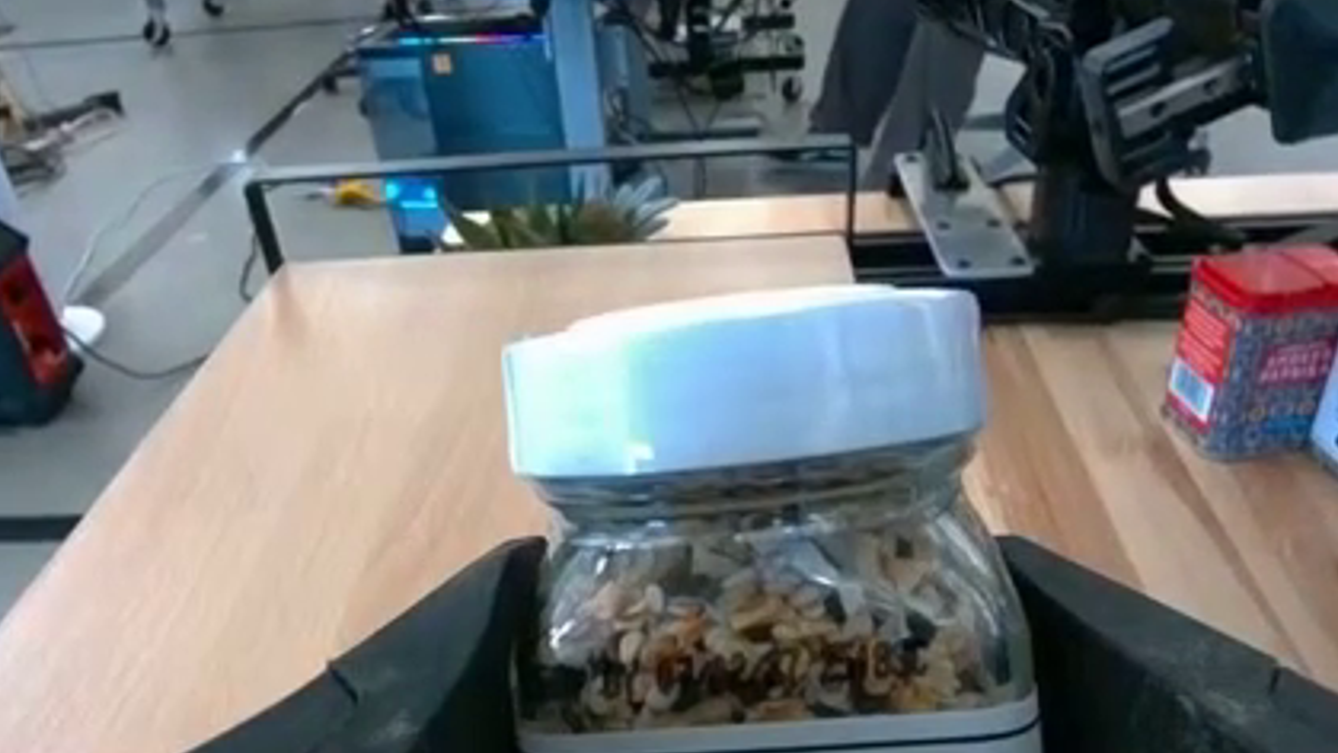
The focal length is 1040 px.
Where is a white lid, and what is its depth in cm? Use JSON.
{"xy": [752, 378], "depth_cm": 8.1}
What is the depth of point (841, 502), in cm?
8.5
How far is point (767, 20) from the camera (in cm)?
344.9
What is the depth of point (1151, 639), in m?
0.08
